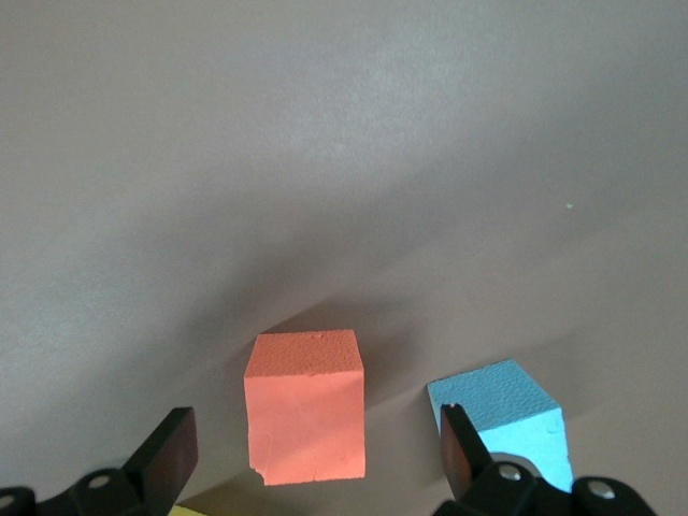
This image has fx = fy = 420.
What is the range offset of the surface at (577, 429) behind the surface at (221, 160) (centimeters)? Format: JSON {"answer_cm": 5.3}
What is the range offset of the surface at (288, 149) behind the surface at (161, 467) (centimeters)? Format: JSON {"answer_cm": 11.2}
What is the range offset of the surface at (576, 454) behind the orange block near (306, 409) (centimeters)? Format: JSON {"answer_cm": 8.6}
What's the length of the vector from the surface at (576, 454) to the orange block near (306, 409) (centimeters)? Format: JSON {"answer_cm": 21.0}
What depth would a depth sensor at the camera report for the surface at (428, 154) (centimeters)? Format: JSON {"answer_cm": 23.8}
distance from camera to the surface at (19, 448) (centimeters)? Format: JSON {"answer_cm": 26.1}
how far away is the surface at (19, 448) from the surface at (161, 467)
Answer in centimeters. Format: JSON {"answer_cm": 21.6}
